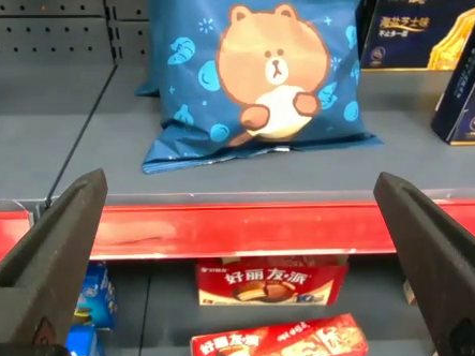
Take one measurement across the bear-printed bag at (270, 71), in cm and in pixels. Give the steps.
True size ~ 22.1 cm
Endpoints: (148, 87), (357, 60)
Size in pixels = sqrt((357 - 148)**2 + (87 - 60)**2) = 211 px
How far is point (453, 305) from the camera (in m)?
0.082
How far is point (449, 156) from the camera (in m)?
0.321
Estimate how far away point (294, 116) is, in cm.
29.8
